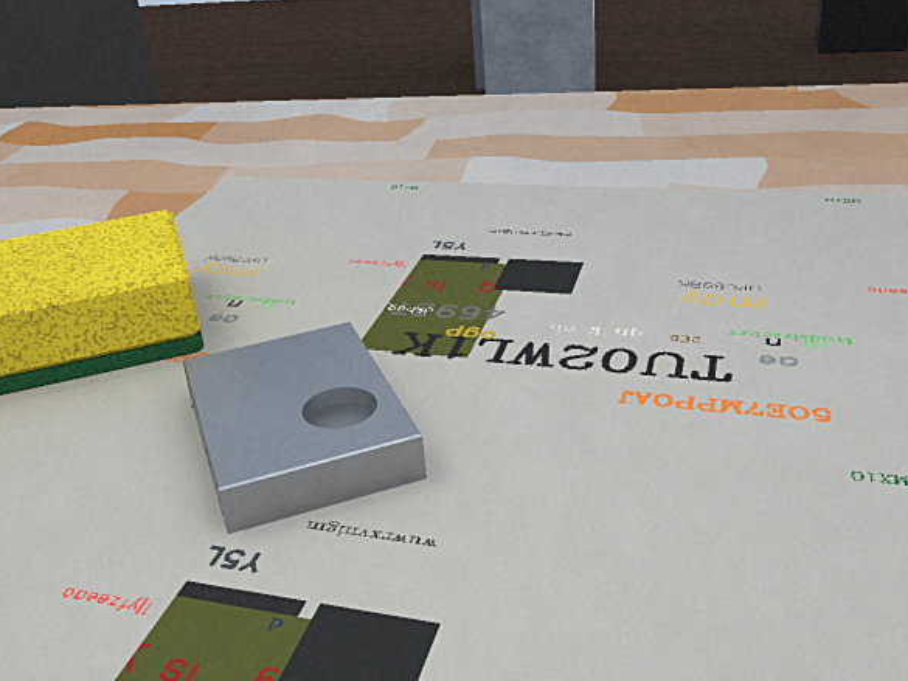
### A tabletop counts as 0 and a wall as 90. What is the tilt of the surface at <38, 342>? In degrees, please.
90

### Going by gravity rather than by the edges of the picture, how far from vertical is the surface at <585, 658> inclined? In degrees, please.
90

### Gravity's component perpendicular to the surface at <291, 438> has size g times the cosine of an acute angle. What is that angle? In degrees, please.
0

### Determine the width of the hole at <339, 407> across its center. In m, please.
0.021

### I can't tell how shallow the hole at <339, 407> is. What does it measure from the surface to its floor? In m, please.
0.005

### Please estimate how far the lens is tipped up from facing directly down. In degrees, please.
61

